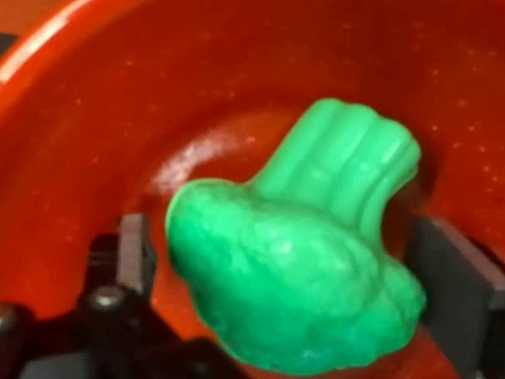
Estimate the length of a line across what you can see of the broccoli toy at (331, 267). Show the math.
True size ≈ 4.7 cm
Endpoints: (266, 163), (387, 355)
Size in pixels = sqrt((387 - 266)^2 + (355 - 163)^2) = 227 px
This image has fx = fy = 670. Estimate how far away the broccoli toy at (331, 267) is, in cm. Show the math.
Distance = focal length * true size / size in pixels = 670 * 4.7 / 227 = 13.9 cm
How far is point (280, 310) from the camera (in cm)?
13.2
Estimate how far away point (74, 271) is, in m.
0.173
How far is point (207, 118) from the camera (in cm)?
16.9
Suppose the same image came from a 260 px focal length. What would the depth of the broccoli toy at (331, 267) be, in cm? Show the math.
Distance = focal length * true size / size in pixels = 260 * 4.7 / 227 = 5.4 cm
